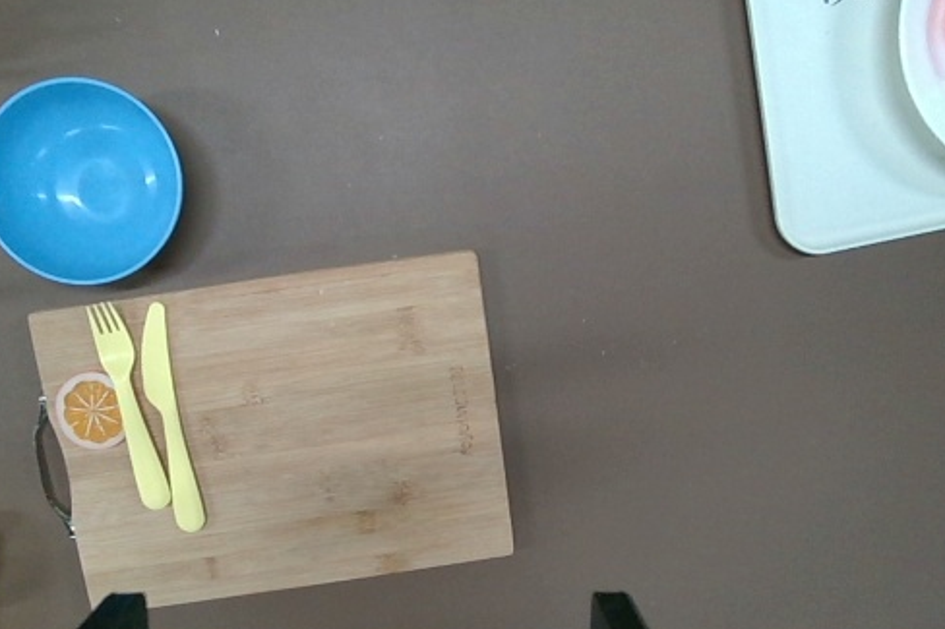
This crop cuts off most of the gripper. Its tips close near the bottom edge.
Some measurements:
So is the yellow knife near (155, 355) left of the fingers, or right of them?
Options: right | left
left
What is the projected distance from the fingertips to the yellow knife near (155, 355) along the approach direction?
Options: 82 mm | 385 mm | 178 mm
385 mm
